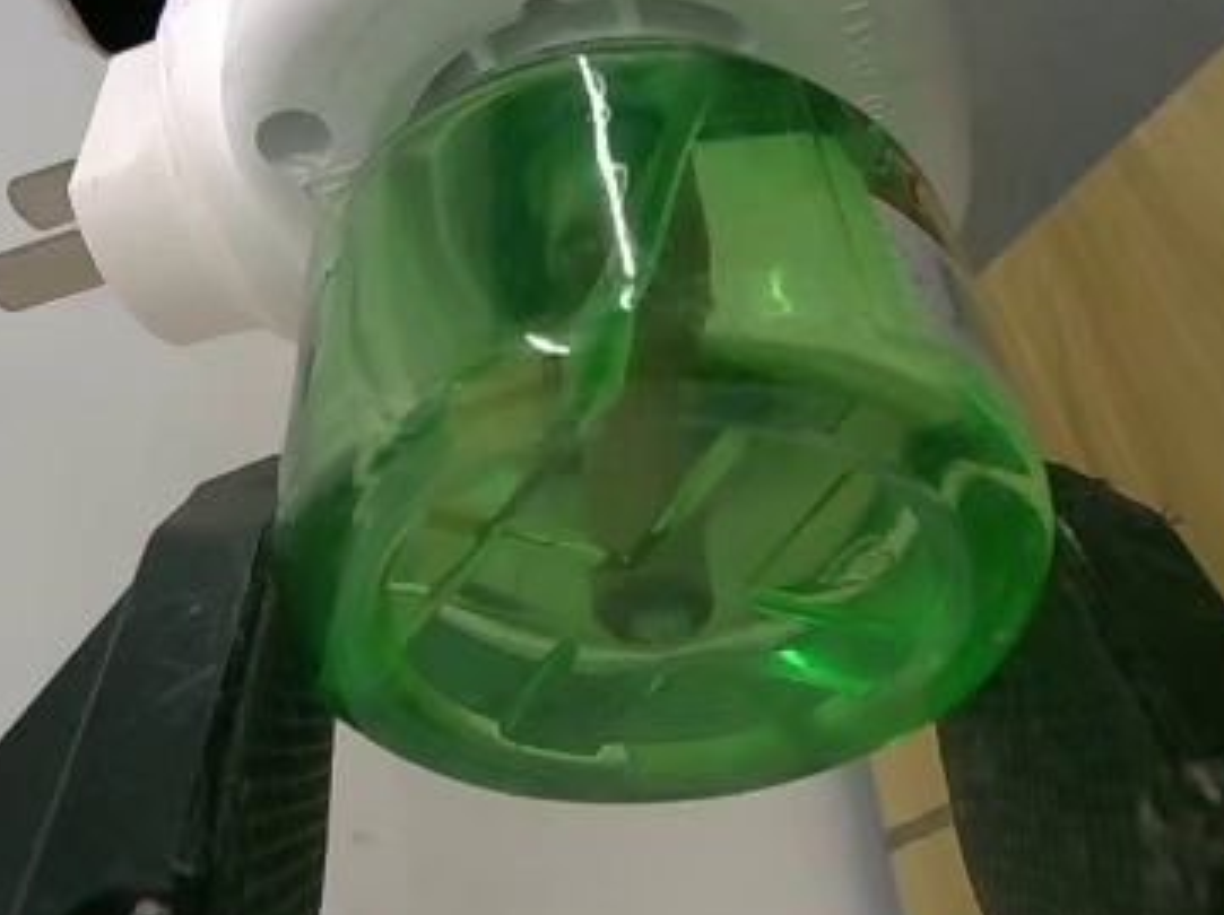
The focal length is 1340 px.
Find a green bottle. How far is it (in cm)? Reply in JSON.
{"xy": [669, 503], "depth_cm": 7.3}
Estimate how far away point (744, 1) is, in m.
0.089
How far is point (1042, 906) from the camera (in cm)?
7.4
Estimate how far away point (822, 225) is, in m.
0.076
